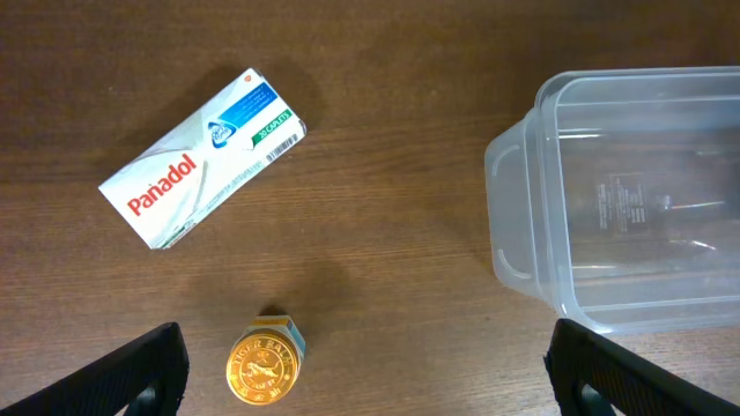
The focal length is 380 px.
- Which side of the photo is the white Panadol box at 170,186 not on, right or left?
- Right.
- If every pixel's x were replaced by width minus x, which side would the white Panadol box at 170,186 land on, left or right?
- Right.
